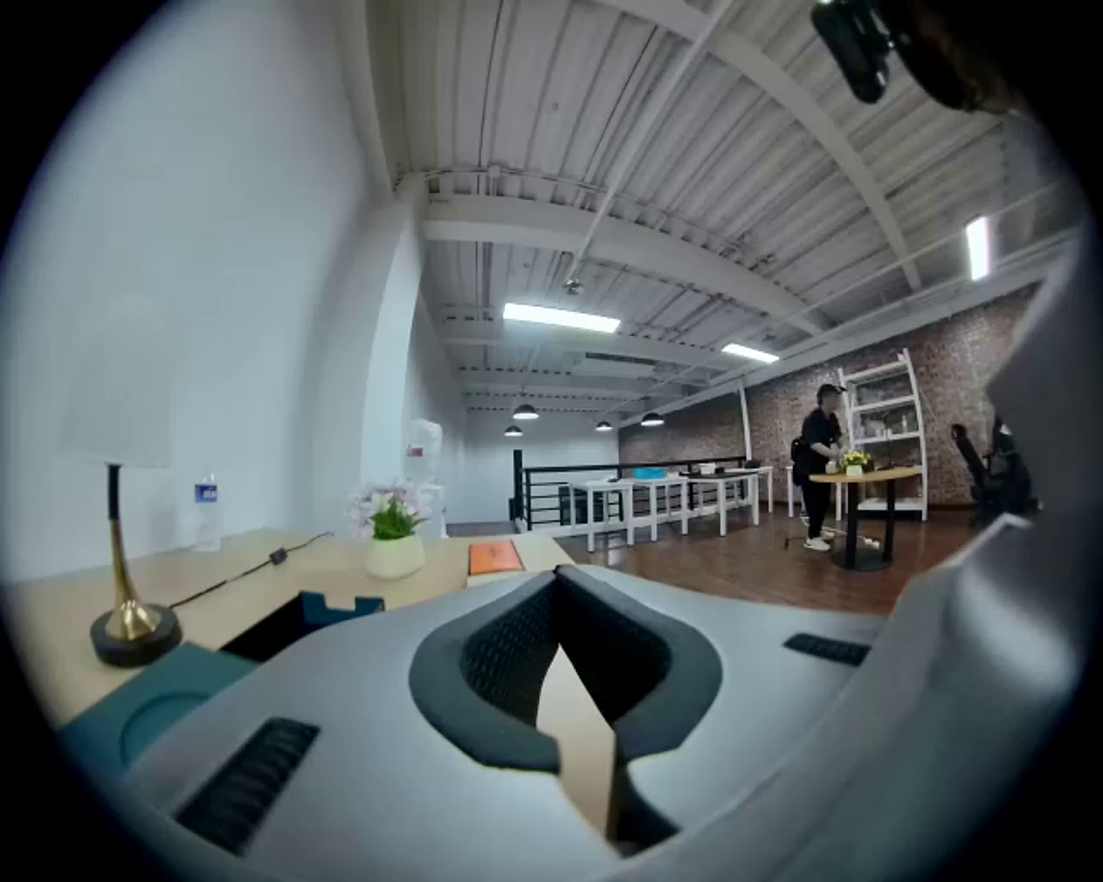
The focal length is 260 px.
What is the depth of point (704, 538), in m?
2.799
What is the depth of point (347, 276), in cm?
96.4
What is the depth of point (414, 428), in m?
1.644
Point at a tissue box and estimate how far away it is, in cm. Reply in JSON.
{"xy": [493, 557], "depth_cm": 39.0}
